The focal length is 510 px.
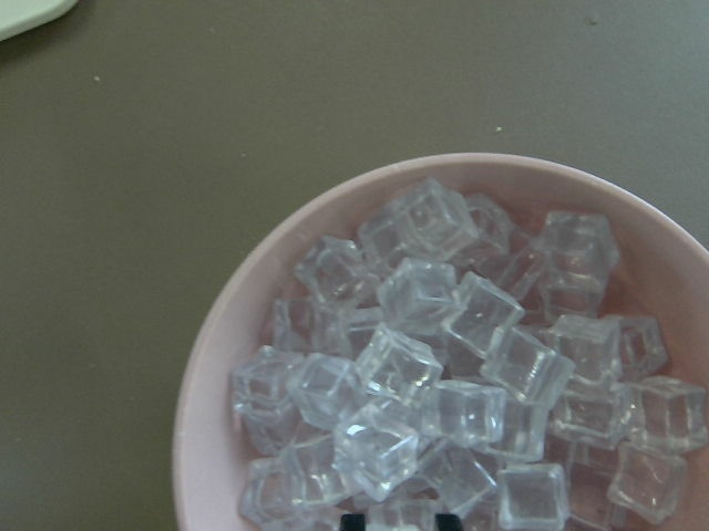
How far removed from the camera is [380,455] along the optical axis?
0.184 meters

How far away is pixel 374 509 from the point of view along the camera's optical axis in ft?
0.668

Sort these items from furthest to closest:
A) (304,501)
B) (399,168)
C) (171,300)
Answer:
(171,300) > (304,501) > (399,168)

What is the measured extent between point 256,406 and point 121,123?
0.187 m

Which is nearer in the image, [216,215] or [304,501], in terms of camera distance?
[304,501]

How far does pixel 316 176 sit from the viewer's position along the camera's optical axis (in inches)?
11.00

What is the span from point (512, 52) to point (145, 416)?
27.8 cm

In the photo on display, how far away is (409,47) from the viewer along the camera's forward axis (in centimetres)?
28.6

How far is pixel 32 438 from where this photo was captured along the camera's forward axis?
270 millimetres

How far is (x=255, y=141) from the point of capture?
0.284 m

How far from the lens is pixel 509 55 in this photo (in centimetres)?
28.2

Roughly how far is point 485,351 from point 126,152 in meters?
0.222

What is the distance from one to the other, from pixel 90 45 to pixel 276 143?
0.414 ft

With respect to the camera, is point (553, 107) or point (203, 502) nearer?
point (203, 502)

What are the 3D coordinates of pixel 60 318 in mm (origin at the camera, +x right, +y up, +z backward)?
(-160, -29, -277)

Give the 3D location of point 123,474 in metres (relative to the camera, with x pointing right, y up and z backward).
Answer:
(-0.121, -0.109, -0.265)

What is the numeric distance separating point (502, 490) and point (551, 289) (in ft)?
0.261

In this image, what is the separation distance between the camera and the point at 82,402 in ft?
0.889

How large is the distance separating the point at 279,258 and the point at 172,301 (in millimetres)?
116

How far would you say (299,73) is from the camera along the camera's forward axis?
287 millimetres

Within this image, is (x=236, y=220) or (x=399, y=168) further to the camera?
(x=236, y=220)

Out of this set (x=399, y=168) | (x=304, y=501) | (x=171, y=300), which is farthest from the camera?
(x=171, y=300)

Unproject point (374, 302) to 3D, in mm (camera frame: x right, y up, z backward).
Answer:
(7, -15, -202)
